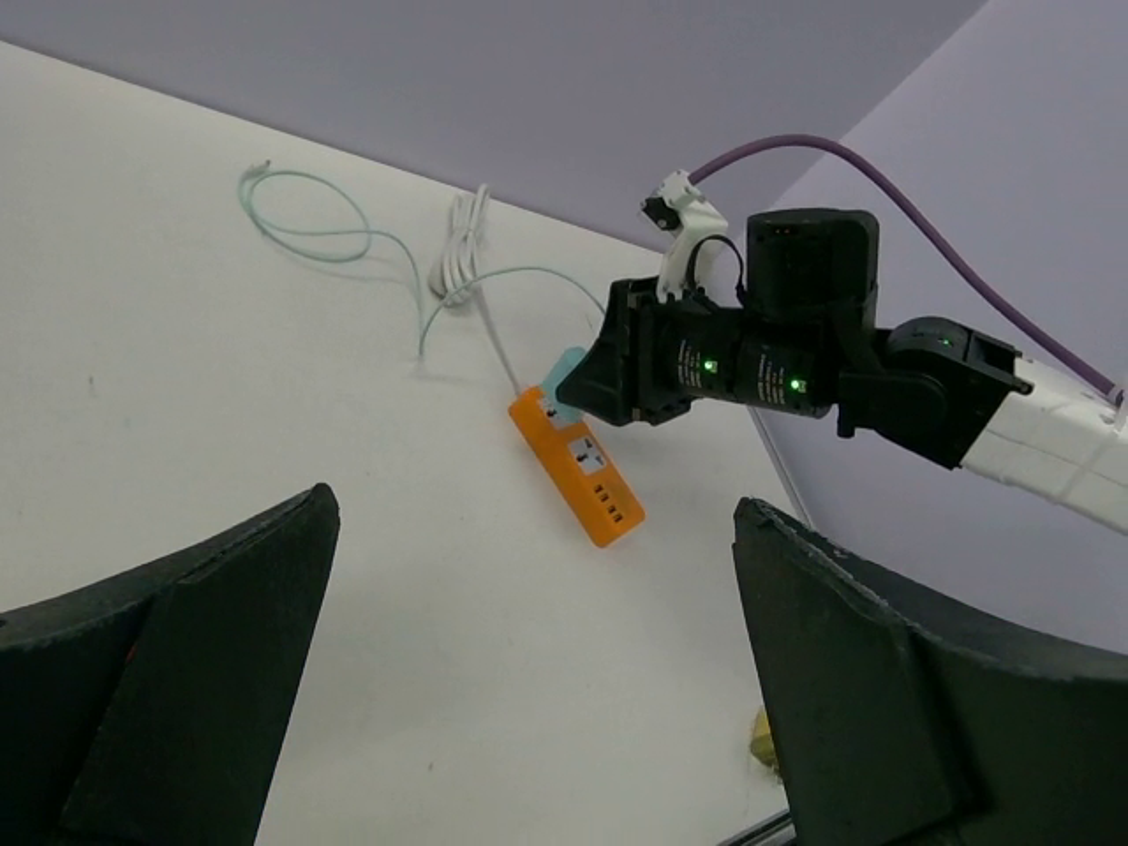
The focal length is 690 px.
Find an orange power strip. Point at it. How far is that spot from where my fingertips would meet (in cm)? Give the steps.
Where the fingertips would meet: at (534, 509), depth ≈ 14.9 cm
Orange power strip: at (593, 489), depth ≈ 61.4 cm
Forward = object depth - fingertip depth = 61.4 - 14.9 = 46.5 cm
Right of the fingertips ≈ 3.4 cm
Down from the fingertips ≈ 3.7 cm
Total distance = √(forward² + right² + down²) = √(46.5² + 3.4² + 3.7²) = 46.8 cm
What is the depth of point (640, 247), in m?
0.97
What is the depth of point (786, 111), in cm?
83.6
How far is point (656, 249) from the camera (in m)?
1.00
